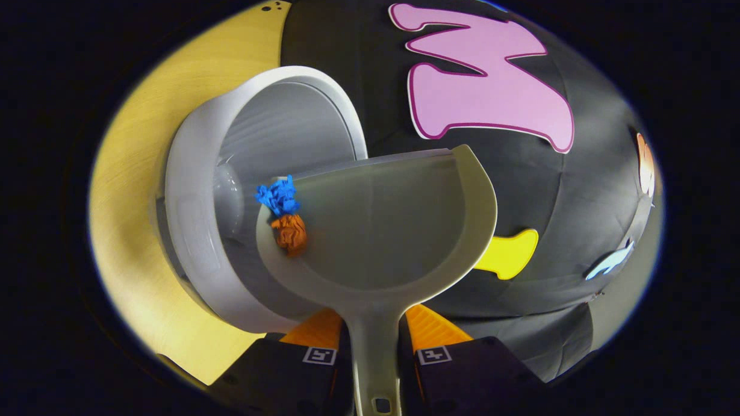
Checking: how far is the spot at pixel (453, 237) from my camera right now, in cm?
I'd say 14.4 cm.

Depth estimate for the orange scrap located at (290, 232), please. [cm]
The depth is 15.8 cm.

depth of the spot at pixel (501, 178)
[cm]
Depth: 38.9 cm.

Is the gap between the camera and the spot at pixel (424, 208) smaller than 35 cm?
yes

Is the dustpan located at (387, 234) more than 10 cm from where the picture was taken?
yes

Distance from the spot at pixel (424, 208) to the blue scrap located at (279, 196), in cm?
It comes to 13.2 cm.

